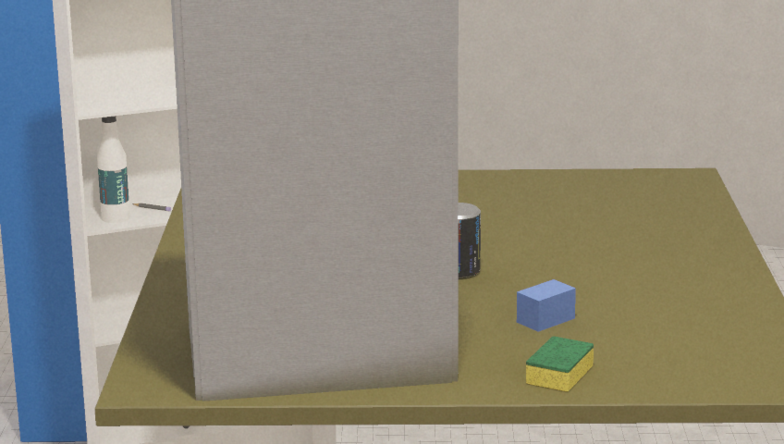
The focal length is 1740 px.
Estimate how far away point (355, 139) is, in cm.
232.9
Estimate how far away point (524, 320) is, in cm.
265.7
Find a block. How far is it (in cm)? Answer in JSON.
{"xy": [545, 305], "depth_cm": 263.4}
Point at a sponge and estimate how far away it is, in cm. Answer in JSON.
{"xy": [559, 363], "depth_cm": 244.2}
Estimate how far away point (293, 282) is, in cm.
238.5
